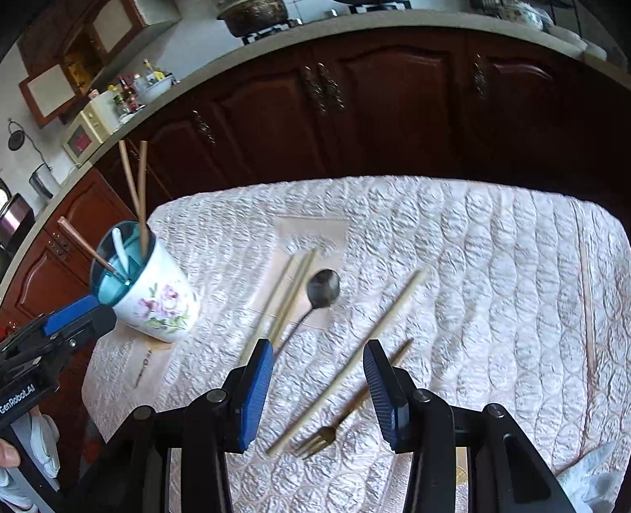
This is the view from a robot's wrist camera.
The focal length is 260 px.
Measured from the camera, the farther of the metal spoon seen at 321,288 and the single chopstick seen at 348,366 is the metal spoon.
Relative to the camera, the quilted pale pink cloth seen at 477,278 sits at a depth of 22.2 cm.
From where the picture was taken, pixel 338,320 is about 24.9 cm away.
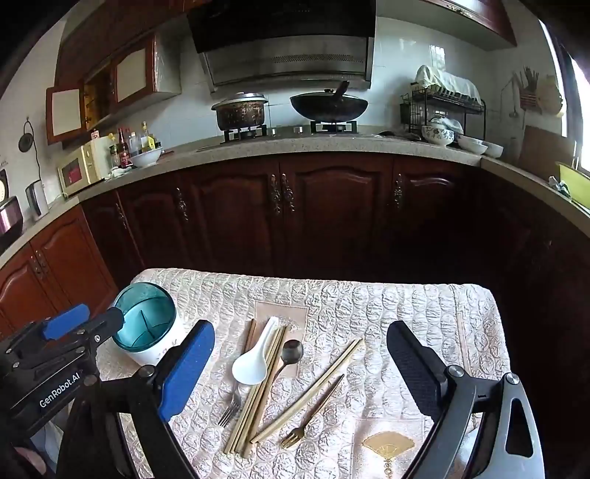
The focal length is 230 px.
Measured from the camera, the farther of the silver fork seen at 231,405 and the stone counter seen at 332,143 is the stone counter.
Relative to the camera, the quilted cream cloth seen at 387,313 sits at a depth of 37.2 cm.
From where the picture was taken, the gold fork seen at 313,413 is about 26.7 cm away.
